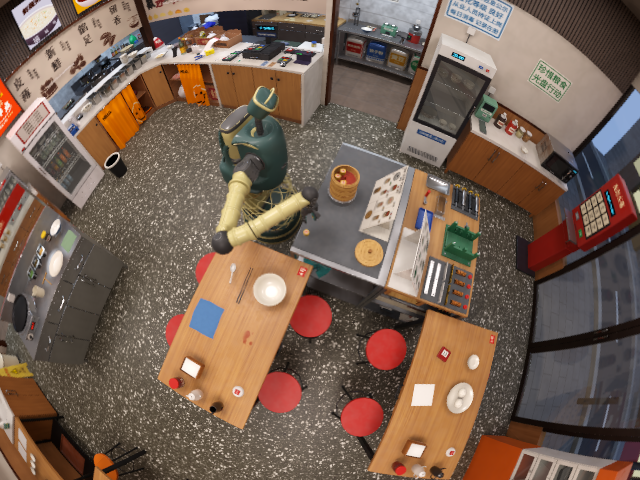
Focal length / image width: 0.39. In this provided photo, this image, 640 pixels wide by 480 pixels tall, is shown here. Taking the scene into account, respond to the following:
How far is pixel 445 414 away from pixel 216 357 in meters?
1.447

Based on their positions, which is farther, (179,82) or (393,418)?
(179,82)

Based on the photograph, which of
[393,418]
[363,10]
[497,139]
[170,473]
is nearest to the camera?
[393,418]

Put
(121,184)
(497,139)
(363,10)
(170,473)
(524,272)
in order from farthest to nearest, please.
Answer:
(363,10) → (121,184) → (524,272) → (497,139) → (170,473)

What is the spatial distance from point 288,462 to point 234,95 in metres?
4.222

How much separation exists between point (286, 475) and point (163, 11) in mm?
6038

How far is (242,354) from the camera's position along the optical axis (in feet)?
4.230

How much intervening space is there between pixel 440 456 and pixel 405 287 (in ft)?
3.872

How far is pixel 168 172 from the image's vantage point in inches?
105.82

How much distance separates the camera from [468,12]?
1402 millimetres

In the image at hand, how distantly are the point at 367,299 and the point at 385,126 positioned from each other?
2.483 meters

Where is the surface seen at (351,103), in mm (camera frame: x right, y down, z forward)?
(467, -2023, 3325)

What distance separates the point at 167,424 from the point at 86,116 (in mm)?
3949

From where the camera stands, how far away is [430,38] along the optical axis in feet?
6.107

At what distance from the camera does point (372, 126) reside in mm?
3126

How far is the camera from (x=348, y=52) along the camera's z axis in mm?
3670

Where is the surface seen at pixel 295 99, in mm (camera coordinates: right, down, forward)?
(-296, -1695, 2695)

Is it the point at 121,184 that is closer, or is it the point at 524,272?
the point at 524,272

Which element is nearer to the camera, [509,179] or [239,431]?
[239,431]

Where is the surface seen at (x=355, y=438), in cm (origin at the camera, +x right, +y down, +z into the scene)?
(30.5, 170.8, 167.3)

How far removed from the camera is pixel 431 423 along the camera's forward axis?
114.1 centimetres

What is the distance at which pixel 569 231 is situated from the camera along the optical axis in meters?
1.634

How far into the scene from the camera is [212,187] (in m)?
2.609
